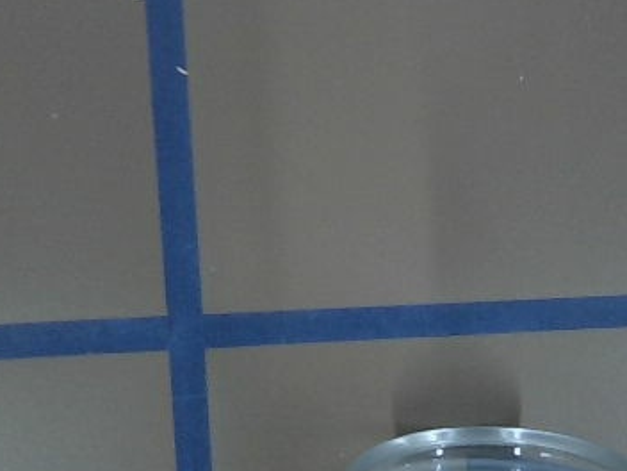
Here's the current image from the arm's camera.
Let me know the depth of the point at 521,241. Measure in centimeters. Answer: I'd estimate 23.9 centimeters.
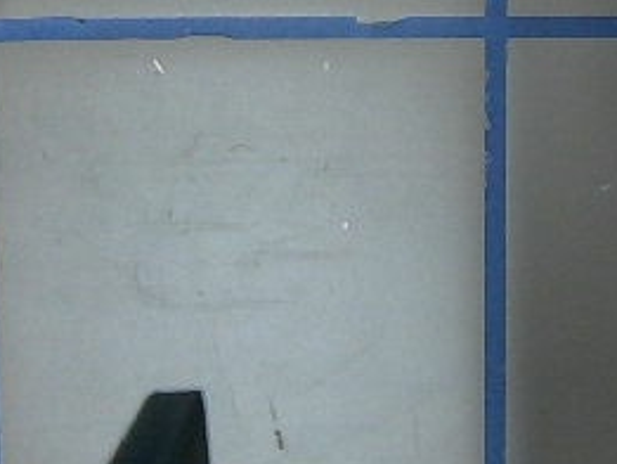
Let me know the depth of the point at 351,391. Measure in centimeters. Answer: I'd estimate 52.7 centimeters.
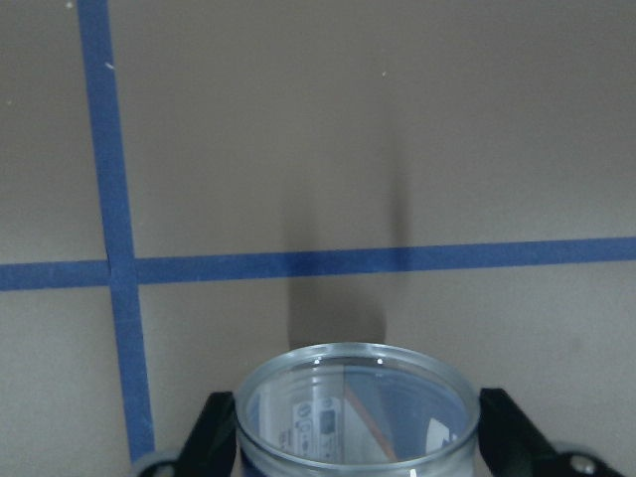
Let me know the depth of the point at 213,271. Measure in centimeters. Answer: I'd estimate 17.4 centimeters.
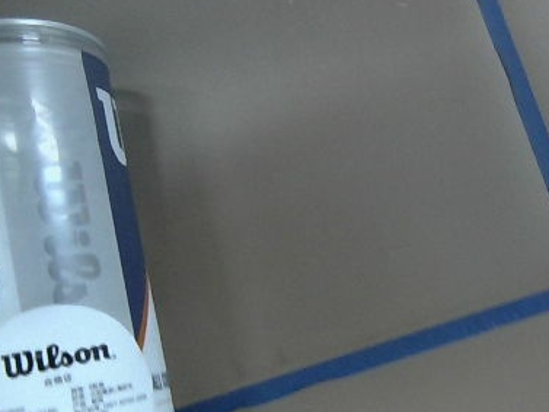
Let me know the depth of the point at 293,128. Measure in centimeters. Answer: I'd estimate 31.9 centimeters.
